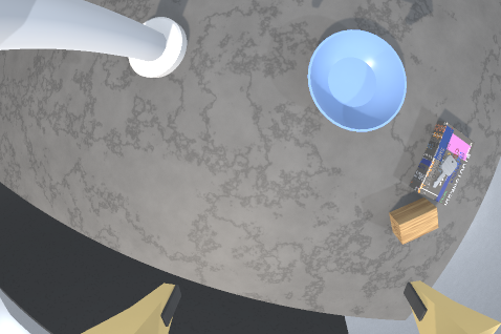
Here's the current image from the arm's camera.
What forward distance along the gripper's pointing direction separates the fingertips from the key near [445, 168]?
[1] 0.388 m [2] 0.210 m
2
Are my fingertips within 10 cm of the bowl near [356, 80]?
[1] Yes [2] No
2
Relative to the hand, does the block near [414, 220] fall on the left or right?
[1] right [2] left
1
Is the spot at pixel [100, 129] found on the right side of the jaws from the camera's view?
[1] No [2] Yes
1
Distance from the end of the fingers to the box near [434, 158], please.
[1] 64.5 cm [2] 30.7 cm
2
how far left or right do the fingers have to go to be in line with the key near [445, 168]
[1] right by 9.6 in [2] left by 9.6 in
1
